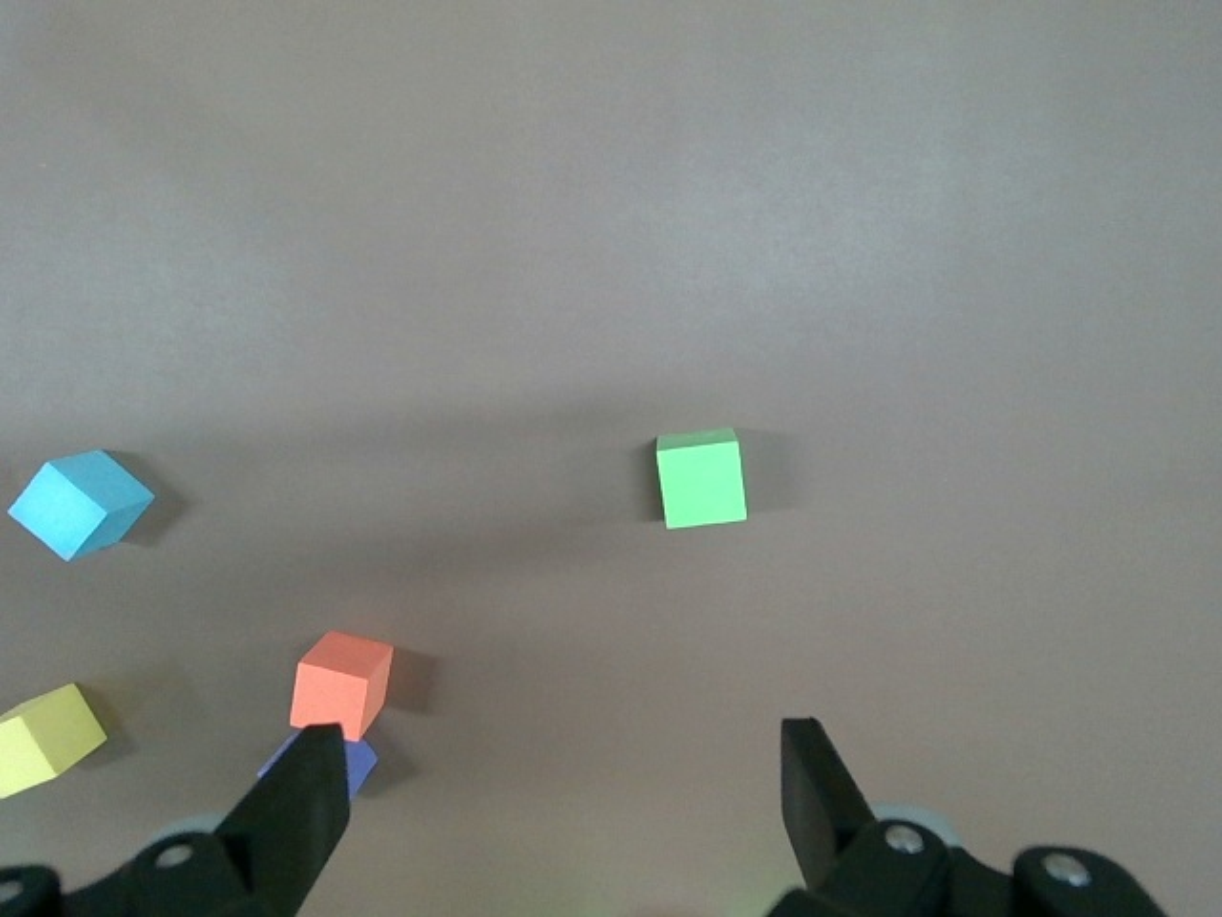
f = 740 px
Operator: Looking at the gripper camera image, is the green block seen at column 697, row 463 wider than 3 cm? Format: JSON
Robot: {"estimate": true}
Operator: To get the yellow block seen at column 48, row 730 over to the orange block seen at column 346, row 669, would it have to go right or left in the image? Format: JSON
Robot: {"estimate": "right"}
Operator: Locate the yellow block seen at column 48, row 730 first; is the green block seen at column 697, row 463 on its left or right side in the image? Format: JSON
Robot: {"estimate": "right"}
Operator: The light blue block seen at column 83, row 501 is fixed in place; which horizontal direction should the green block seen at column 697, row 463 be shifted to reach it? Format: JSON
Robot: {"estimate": "left"}
